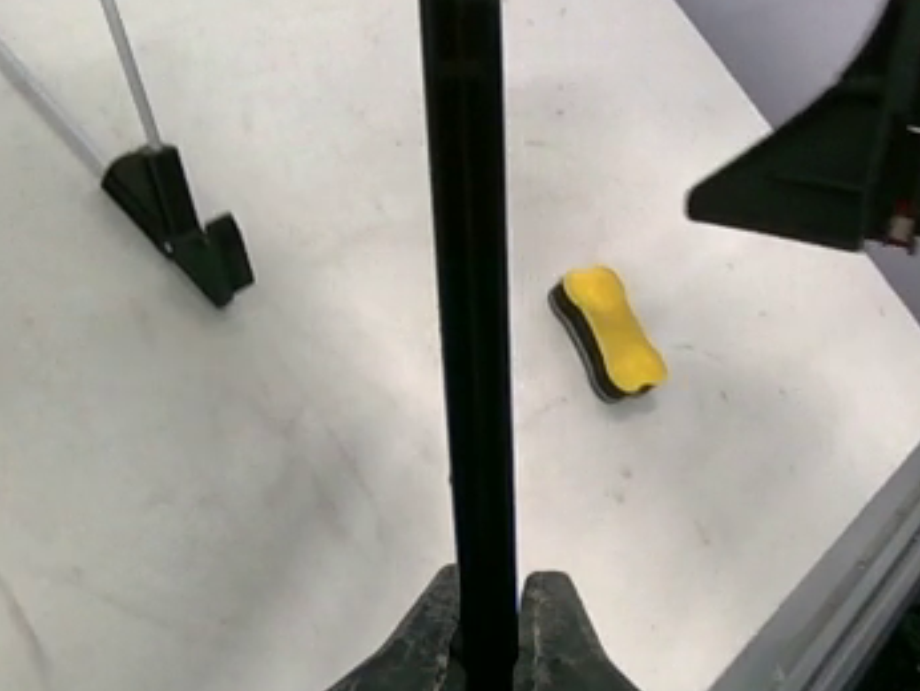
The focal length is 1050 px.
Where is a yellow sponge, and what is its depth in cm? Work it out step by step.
Location: (594, 304)
Opposite edges: (575, 272), (639, 395)
Size in pixels = sqrt((639 - 575)^2 + (395 - 272)^2) = 139 px
True size ≈ 7.3 cm
Depth = focal length * true size / size in pixels = 1050 * 7.3 / 139 = 55.1 cm
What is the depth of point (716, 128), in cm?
71.1
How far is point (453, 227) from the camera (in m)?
0.083
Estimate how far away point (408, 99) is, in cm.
55.4
